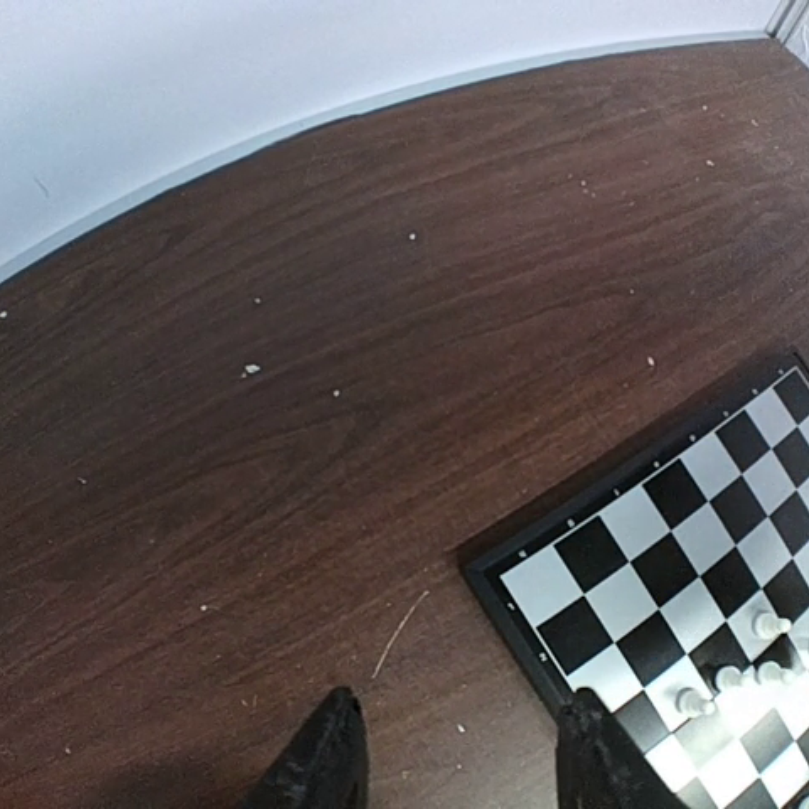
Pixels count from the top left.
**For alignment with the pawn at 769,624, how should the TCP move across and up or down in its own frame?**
Right by 17.9 centimetres, then down by 13.7 centimetres

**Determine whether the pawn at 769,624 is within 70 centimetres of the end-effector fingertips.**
Yes

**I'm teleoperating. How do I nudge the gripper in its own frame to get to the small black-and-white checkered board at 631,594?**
Right by 9.1 centimetres, then down by 11.6 centimetres, then forward by 16.1 centimetres

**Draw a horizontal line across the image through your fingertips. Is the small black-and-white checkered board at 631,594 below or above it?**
Above

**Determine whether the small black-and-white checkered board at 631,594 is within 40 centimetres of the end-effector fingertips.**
Yes

